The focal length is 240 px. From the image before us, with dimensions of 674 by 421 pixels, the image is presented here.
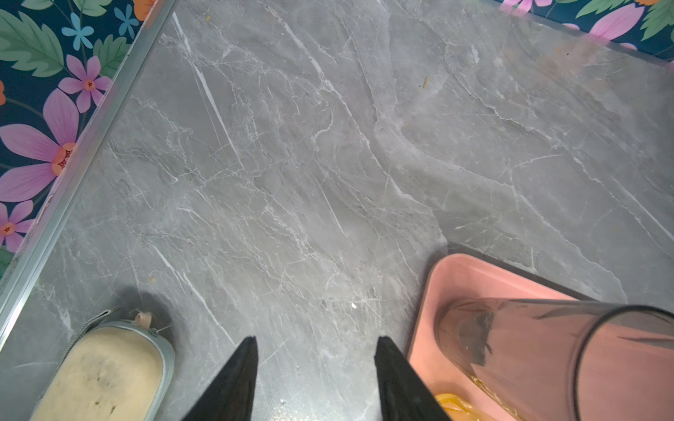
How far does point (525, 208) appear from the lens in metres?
0.29

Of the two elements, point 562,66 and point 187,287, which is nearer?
point 187,287

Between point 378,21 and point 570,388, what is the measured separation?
36.7 centimetres

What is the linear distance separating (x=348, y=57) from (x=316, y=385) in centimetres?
33.9

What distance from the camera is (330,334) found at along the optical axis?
235mm

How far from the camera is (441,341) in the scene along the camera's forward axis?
23.6 cm

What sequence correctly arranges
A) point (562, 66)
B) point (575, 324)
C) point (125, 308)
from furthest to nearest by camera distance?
point (562, 66) → point (125, 308) → point (575, 324)

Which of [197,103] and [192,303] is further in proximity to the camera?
[197,103]

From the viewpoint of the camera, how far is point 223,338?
0.22m

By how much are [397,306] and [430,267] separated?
2.06 inches

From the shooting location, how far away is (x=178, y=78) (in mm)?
270

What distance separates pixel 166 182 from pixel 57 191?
0.13 meters

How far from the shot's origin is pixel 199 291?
22.7cm

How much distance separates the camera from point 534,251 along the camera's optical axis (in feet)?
0.92

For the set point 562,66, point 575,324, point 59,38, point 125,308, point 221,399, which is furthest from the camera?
point 562,66

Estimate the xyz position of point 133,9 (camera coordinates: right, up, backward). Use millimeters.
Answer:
(-276, 255, -313)

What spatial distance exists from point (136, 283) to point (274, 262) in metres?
0.13

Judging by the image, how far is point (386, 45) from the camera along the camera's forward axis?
0.31 m

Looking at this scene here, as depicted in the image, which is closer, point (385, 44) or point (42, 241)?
point (42, 241)

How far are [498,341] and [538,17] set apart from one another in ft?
1.36

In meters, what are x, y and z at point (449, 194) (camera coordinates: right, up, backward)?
(0.125, 0.017, -0.282)

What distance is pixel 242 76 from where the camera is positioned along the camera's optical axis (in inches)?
11.00

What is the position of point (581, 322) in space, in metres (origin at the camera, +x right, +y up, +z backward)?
(0.112, -0.048, -0.119)
